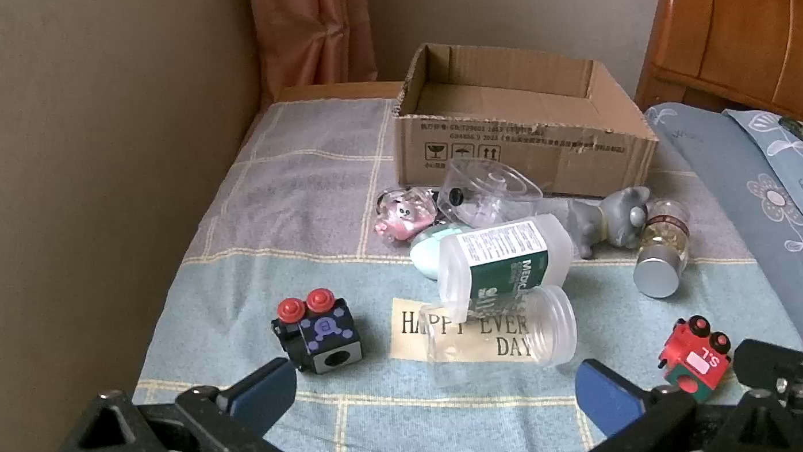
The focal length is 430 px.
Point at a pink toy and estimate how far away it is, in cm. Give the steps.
Location: (404, 213)
Edges: (377, 214), (437, 214)
Apparent span = 437 - 377 = 60 px
Actual span: about 4.9 cm
Depth = focal length * actual span / apparent span = 430 * 4.9 / 60 = 35.1 cm
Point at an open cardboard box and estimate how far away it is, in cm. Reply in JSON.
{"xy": [522, 127], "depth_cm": 35.8}
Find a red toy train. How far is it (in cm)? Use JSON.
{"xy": [696, 357], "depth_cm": 25.0}
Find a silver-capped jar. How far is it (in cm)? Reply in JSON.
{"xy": [662, 248], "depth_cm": 30.9}
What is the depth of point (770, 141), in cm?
69.2
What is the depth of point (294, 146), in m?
0.45
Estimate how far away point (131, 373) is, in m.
0.49
